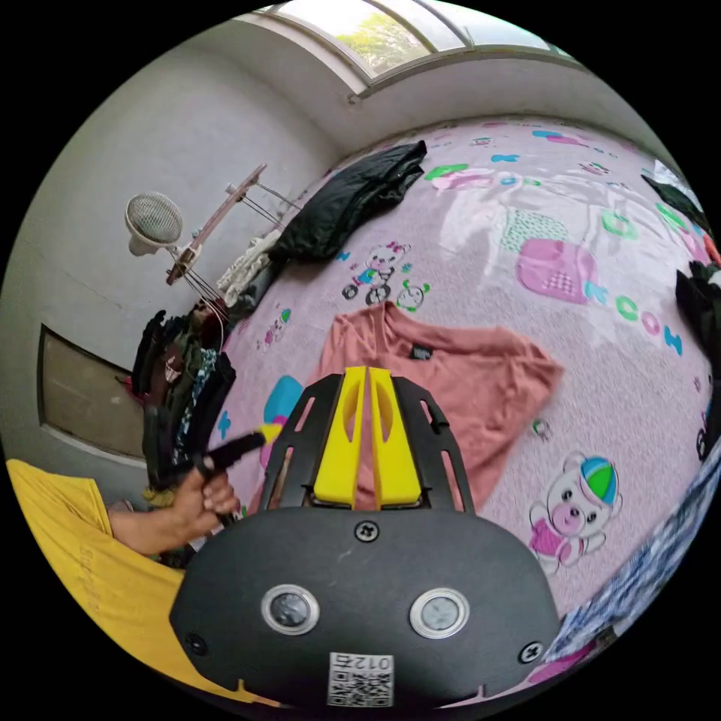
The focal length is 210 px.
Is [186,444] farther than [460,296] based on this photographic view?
Yes

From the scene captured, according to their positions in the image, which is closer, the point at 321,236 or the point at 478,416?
the point at 478,416

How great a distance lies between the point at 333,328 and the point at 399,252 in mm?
179

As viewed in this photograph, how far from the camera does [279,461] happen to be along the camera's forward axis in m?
0.066

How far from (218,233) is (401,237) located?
1204 millimetres

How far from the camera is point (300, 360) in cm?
37.2

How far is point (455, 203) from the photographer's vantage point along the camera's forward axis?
0.307 m

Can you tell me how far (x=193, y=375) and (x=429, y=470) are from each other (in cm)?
58.5

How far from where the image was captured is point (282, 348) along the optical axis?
0.423m

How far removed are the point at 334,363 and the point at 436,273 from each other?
0.198 metres

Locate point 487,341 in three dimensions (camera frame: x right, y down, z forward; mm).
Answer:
(127, -26, 187)

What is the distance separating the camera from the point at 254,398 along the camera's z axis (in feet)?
1.372

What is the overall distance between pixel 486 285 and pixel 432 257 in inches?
4.12

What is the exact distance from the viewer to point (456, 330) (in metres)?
0.211

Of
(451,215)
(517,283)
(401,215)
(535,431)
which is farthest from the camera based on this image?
(401,215)

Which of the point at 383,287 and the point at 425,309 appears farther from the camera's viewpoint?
the point at 383,287

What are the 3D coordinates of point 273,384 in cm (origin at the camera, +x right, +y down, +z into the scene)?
(-17.1, 3.4, 39.4)

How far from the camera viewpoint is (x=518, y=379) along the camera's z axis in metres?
0.163

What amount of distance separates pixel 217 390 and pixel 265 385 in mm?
216

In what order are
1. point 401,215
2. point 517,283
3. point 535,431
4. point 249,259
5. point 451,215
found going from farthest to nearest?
point 249,259 > point 401,215 > point 451,215 > point 517,283 > point 535,431

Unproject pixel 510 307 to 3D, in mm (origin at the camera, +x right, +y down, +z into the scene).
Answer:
(170, -68, 198)

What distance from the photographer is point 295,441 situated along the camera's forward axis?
73 millimetres

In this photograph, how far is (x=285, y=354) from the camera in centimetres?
40.8
